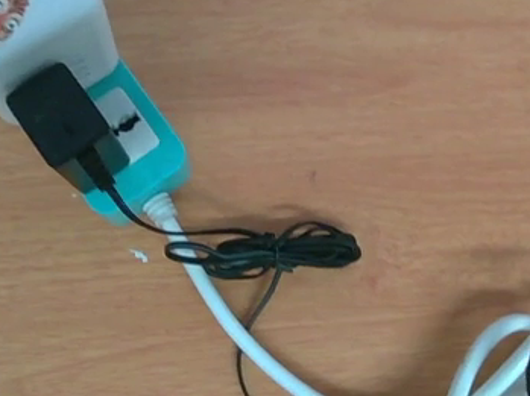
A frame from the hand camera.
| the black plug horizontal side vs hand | left |
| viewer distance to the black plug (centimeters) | 21.4 |
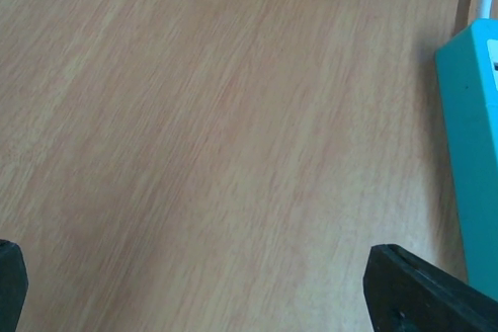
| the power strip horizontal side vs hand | right |
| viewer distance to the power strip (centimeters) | 20.7 |
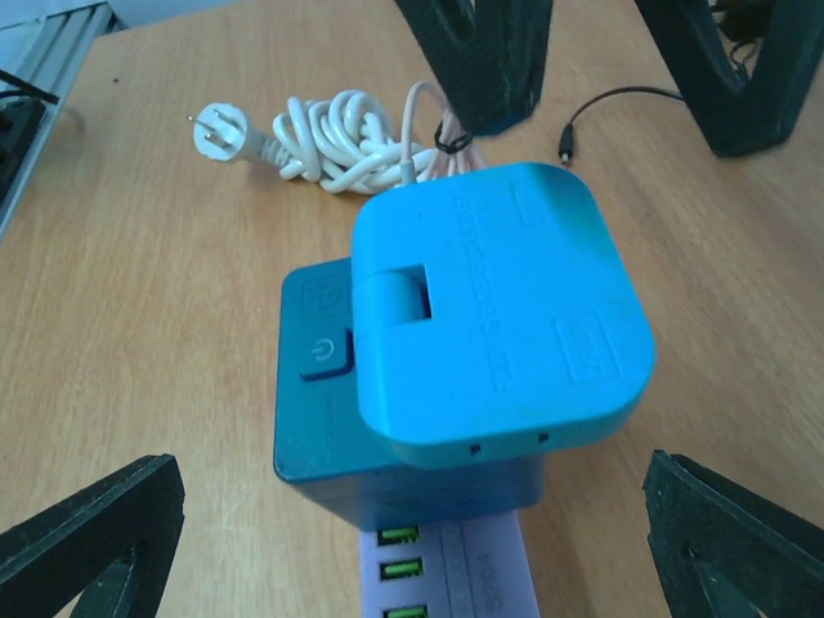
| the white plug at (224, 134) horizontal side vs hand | left |
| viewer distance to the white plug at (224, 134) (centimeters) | 29.3 |
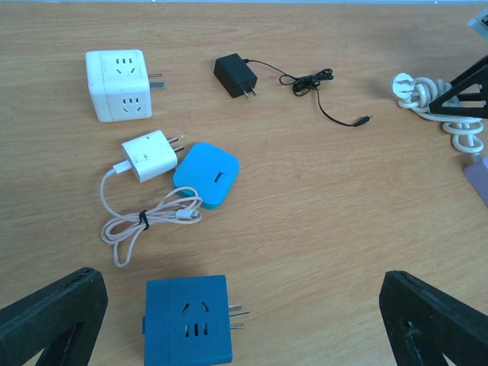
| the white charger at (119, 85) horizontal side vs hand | left |
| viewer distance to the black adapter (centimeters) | 37.5 |
